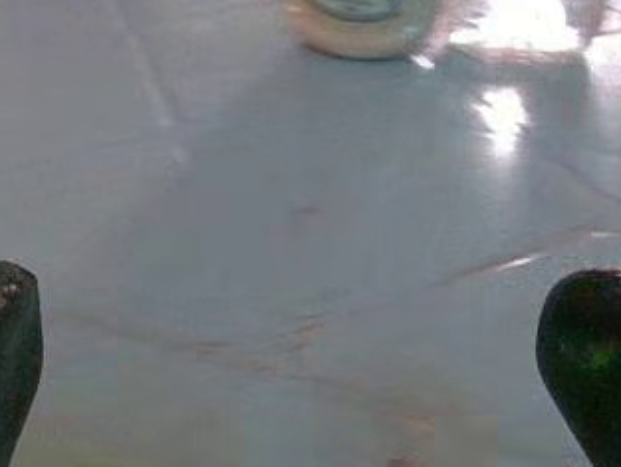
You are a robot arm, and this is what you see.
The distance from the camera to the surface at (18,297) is 91 millimetres.
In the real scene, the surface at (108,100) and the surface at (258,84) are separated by 57 millimetres, point to point.
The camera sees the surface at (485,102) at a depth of 300 millimetres.
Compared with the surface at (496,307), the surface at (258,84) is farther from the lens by 114 millimetres.
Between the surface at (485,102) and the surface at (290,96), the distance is 71 millimetres.
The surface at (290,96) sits 301 millimetres from the camera.
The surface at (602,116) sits 291 millimetres from the camera.
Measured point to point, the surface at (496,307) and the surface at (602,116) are 125 millimetres apart.
